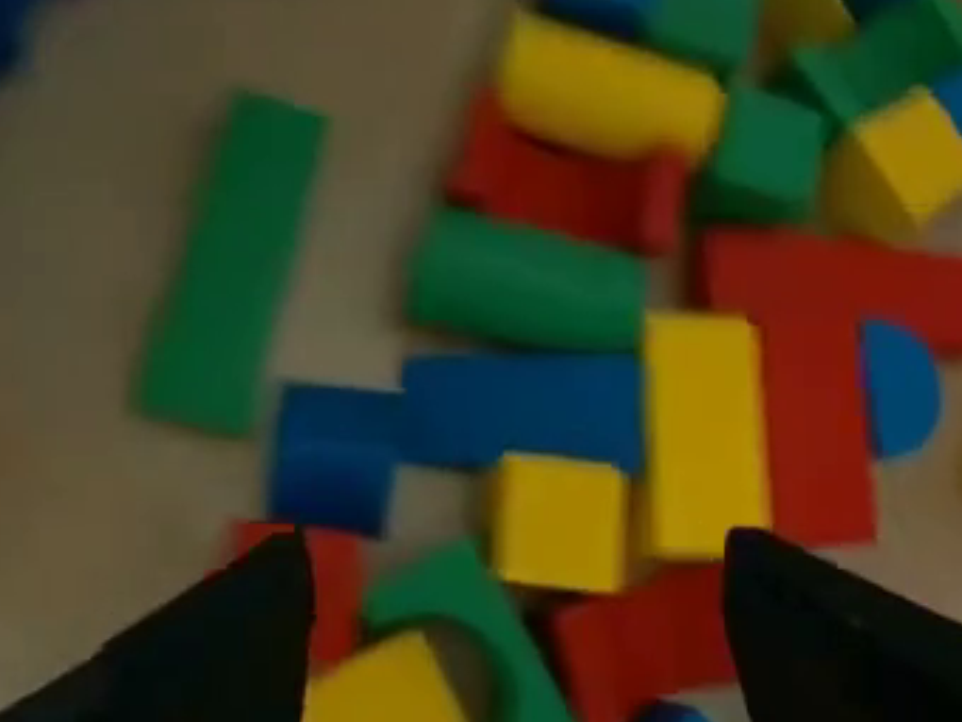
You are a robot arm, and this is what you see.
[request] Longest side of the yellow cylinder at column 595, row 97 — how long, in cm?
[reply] Around 6.2 centimeters, longest side.
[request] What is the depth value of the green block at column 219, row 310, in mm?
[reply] Maybe 239 millimeters.
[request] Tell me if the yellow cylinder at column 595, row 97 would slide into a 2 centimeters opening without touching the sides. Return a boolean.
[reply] False
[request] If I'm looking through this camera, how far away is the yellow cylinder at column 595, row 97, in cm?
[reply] Approximately 25.4 centimeters.
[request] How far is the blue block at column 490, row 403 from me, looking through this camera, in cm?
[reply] Close to 24.7 centimeters.
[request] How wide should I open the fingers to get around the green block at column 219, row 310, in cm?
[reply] 2.7 centimeters
